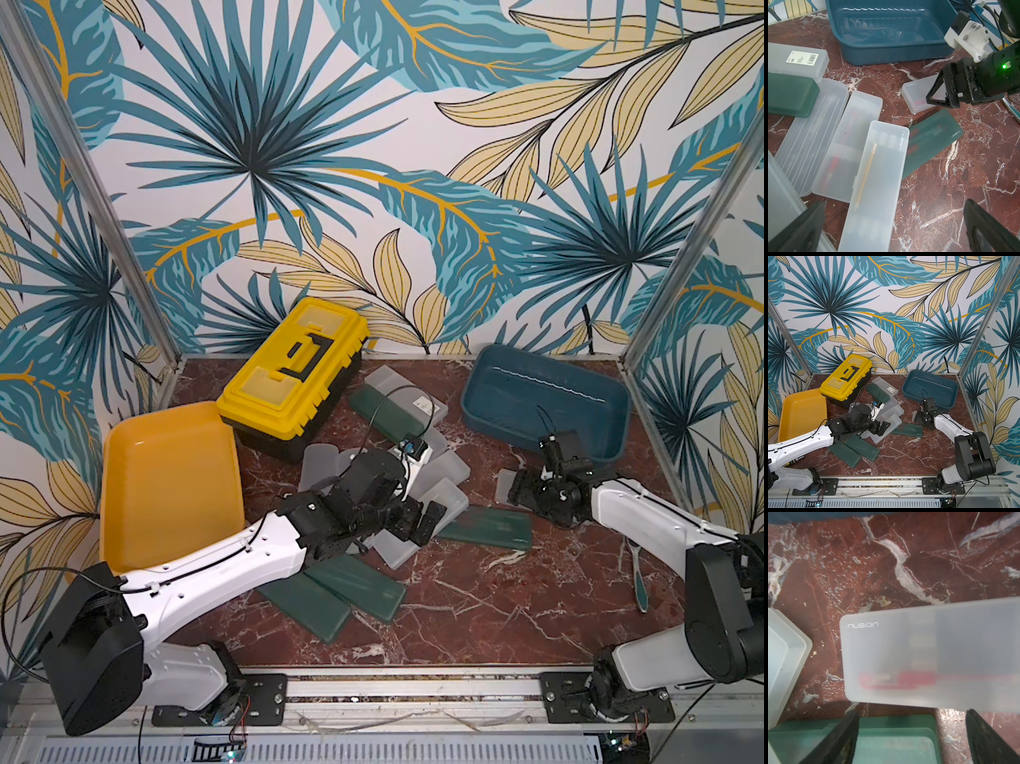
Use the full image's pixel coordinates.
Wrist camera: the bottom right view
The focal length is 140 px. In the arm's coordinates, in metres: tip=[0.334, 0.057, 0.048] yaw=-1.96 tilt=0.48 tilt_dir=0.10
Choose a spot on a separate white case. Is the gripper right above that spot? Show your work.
Separate white case: at (974, 654)
Spot straight below the gripper: (916, 703)
Offset right in the image ≈ 0.041 m
Offset up in the image ≈ 0.039 m
Image right, in the arm's axes = (cos(yaw), sin(yaw)) = (cos(-1.96), sin(-1.96)) = (-0.379, -0.925)
Image up, in the arm's axes = (-sin(yaw), cos(yaw)) = (0.925, -0.379)
Move = offset right × image right + offset up × image up = 0.041 × (-0.379, -0.925) + 0.039 × (0.925, -0.379) = (0.021, -0.053) m
Goal = tip + move = (0.334, 0.057) + (0.021, -0.053) = (0.355, 0.004) m
Distance to move = √(0.021² + (-0.053)²) = 0.057 m
Lined up (within 0.02 m)? 0.057 ≥ 0.02, so no
